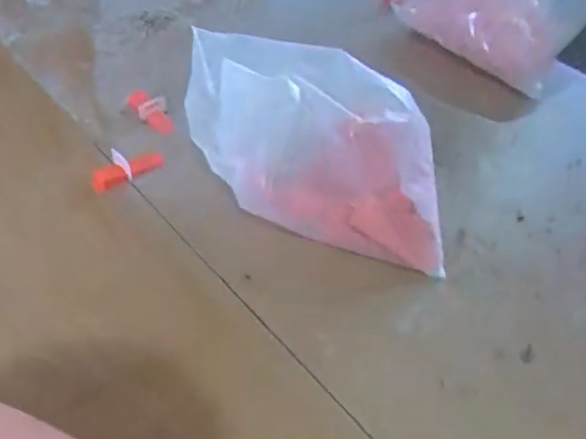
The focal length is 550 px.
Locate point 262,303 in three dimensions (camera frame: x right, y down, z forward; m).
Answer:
(-0.028, 0.079, 0.520)

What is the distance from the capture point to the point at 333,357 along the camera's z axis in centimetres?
48.9

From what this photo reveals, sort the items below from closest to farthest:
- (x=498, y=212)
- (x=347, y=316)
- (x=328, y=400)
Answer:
(x=328, y=400) → (x=347, y=316) → (x=498, y=212)

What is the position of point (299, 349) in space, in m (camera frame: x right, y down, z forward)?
(0.005, 0.116, 0.494)

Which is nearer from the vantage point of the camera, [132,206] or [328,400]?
[328,400]

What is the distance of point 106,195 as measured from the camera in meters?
0.62

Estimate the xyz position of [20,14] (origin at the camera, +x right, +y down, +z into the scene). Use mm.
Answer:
(-422, -318, 853)

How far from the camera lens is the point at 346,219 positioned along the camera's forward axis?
0.53 m

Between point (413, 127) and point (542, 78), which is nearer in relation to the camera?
point (413, 127)

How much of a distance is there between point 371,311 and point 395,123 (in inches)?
7.45

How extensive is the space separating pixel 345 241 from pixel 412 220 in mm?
68

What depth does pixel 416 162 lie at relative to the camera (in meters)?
0.53

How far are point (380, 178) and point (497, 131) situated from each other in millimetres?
243

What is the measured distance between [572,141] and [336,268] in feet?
1.15

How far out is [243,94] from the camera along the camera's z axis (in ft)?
1.82

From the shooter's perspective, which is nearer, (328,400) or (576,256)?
(328,400)

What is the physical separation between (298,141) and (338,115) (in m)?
0.05

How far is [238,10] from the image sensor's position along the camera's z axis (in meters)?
0.91

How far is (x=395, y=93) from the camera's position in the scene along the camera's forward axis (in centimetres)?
55.2

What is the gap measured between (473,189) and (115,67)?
0.50 meters

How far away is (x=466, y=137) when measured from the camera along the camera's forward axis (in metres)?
0.69

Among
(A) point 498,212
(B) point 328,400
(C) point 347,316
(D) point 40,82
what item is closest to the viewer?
(B) point 328,400

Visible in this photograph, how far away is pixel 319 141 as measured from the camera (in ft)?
1.79
